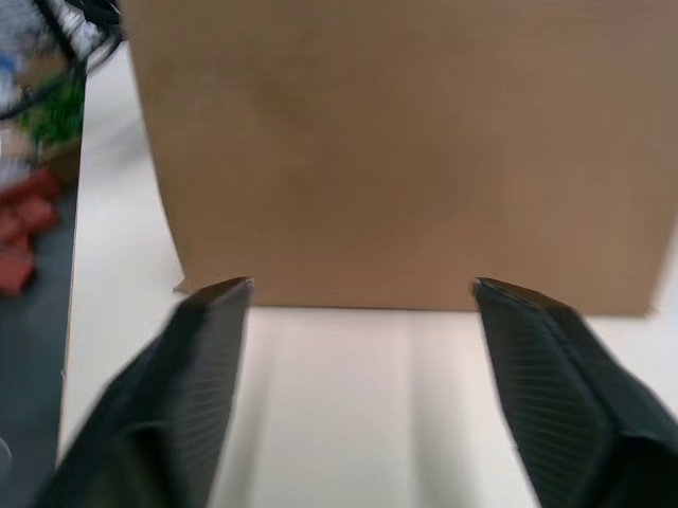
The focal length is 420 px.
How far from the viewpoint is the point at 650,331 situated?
17.3 cm

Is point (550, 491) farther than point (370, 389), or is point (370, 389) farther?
point (370, 389)

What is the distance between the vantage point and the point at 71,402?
178 mm

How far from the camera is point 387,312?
0.662ft

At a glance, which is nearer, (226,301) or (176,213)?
(226,301)

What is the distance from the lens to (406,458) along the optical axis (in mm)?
155

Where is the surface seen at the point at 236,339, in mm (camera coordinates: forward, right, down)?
(90, -21, 18)

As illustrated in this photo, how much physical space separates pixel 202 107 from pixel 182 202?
0.04 m

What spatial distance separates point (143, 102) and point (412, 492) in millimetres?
170

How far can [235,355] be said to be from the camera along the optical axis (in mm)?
88

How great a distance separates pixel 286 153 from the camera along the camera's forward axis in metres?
0.15

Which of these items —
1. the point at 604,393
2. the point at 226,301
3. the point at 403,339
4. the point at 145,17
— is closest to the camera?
the point at 604,393

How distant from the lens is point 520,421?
7.6 centimetres

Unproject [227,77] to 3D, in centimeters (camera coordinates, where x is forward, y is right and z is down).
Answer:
(14.1, -3.6, -5.9)

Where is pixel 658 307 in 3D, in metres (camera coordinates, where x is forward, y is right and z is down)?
(0.180, 0.141, 0.023)

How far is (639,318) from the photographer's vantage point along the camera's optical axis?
0.584 feet

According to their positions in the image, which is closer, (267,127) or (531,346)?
(531,346)

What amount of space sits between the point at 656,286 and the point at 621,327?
22mm

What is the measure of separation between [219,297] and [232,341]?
0.033 ft

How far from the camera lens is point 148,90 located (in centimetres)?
14.8

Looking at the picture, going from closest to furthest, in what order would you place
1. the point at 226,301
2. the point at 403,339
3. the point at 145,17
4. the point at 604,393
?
the point at 604,393 < the point at 226,301 < the point at 145,17 < the point at 403,339

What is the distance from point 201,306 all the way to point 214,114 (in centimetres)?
9.6

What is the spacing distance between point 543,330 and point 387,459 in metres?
0.11
